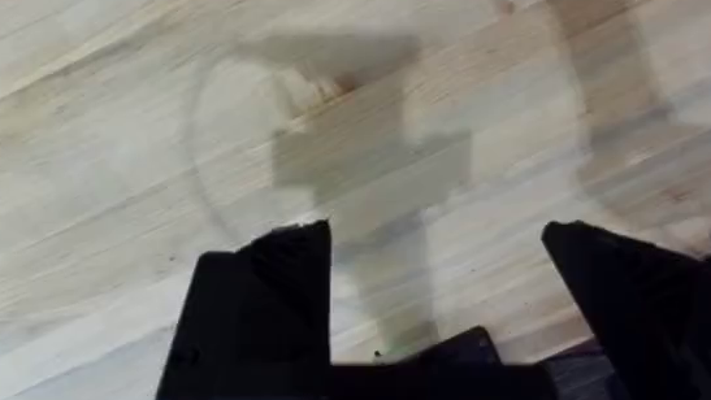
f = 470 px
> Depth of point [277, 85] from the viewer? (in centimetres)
45.8
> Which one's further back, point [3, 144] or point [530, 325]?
point [530, 325]
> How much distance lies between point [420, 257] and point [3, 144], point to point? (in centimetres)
43.5
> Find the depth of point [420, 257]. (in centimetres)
50.7
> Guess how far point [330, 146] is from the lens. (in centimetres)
47.5
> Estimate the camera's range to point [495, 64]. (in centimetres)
47.2
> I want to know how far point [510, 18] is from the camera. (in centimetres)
46.4
